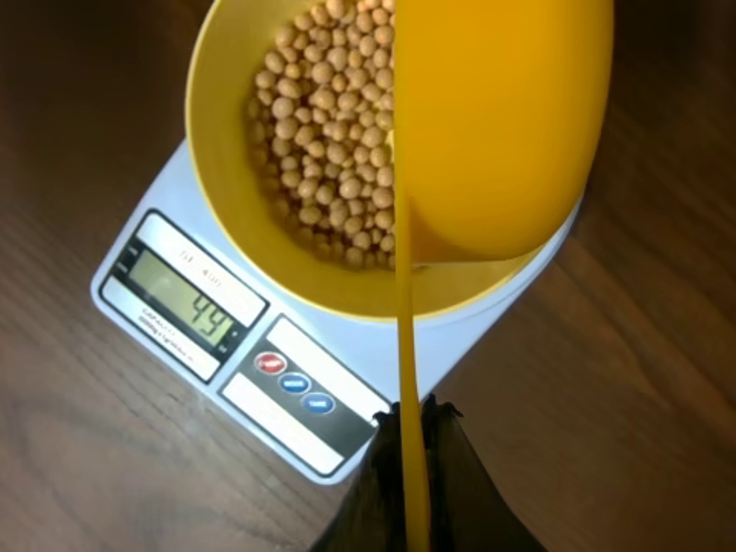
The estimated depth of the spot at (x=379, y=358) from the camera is 22.1 centimeters.
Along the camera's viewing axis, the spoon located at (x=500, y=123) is 9.2 centimeters out.
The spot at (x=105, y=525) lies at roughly 28.2 centimeters from the camera.
